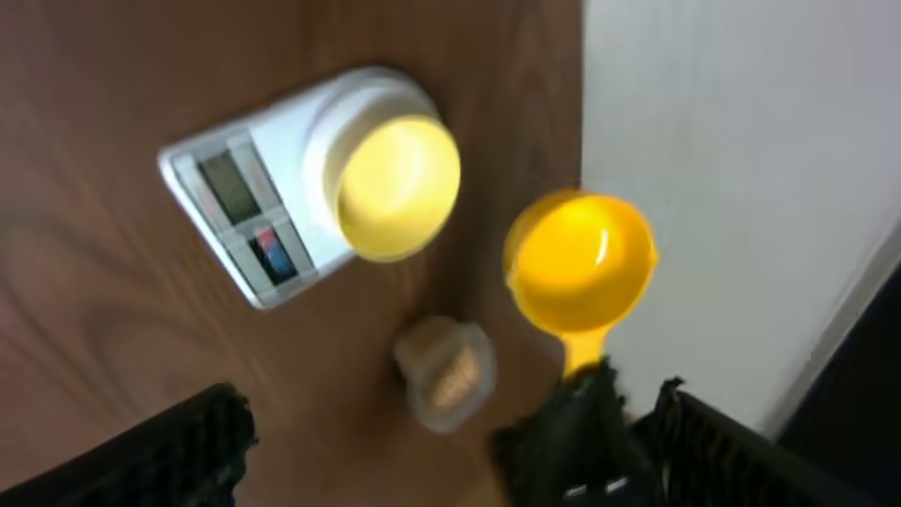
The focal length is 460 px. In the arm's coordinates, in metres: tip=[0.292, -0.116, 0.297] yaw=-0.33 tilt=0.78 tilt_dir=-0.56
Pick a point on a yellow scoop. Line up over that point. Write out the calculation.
Yellow scoop: pixel (583, 293)
Spot straight below the gripper: (107, 96)
Error right in the image: about 0.124 m
Error up in the image: about -0.061 m
Image right, in the arm's axes = (cos(yaw), sin(yaw)) = (cos(-0.33), sin(-0.33)) = (0.946, -0.324)
Image up, in the arm's axes = (-sin(yaw), cos(yaw)) = (0.324, 0.946)
Move = error right * image right + error up * image up = 0.124 * (0.946, -0.324) + (-0.061) * (0.324, 0.946) = (0.098, -0.098) m
Target = tip + move = (0.292, -0.116) + (0.098, -0.098) = (0.390, -0.214) m
Length of the move = sqrt(0.098^2 + (-0.098)^2) = 0.139 m
Lined up already (within 0.02 m)? 0.139 >= 0.02, so no
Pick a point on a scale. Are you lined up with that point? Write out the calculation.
Scale: pixel (248, 173)
Spot straight below the gripper: (107, 96)
Error right in the image: about 0.063 m
Error up in the image: about -0.064 m
Image right, in the arm's axes = (cos(yaw), sin(yaw)) = (cos(-0.33), sin(-0.33)) = (0.946, -0.324)
Image up, in the arm's axes = (-sin(yaw), cos(yaw)) = (0.324, 0.946)
Move = error right * image right + error up * image up = 0.063 * (0.946, -0.324) + (-0.064) * (0.324, 0.946) = (0.039, -0.081) m
Target = tip + move = (0.292, -0.116) + (0.039, -0.081) = (0.331, -0.197) m
Length of the move = sqrt(0.039^2 + (-0.081)^2) = 0.090 m
Lined up (within 0.02 m)? 0.090 >= 0.02, so no
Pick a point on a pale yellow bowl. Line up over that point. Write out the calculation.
Pale yellow bowl: pixel (399, 180)
Spot straight below the gripper: (107, 96)
Error right in the image: about 0.180 m
Error up in the image: about -0.099 m
Image right, in the arm's axes = (cos(yaw), sin(yaw)) = (cos(-0.33), sin(-0.33)) = (0.946, -0.324)
Image up, in the arm's axes = (-sin(yaw), cos(yaw)) = (0.324, 0.946)
Move = error right * image right + error up * image up = 0.180 * (0.946, -0.324) + (-0.099) * (0.324, 0.946) = (0.138, -0.152) m
Target = tip + move = (0.292, -0.116) + (0.138, -0.152) = (0.430, -0.268) m
Length of the move = sqrt(0.138^2 + (-0.152)^2) = 0.205 m
Lined up already (within 0.02 m)? 0.205 >= 0.02, so no
